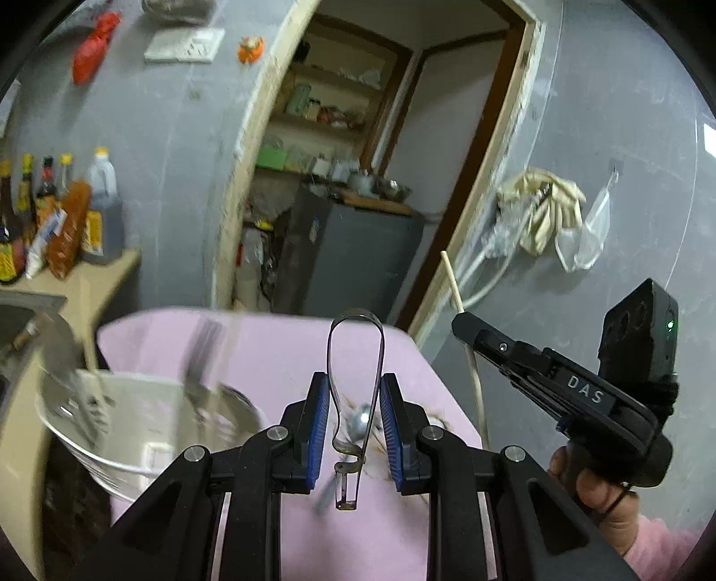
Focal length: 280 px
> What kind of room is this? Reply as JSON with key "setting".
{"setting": "kitchen"}
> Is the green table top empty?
The table top is pink, not green, and there are things on it.
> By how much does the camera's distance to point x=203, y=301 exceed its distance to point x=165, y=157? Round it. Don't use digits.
Twenty-three centimetres
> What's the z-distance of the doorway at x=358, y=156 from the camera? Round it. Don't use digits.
One hundred seventy-four centimetres
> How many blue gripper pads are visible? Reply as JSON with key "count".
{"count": 2}
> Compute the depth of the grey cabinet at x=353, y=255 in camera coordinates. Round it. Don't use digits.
One hundred sixteen centimetres
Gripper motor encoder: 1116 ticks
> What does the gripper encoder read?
The gripper motor encoder reads 1116 ticks.
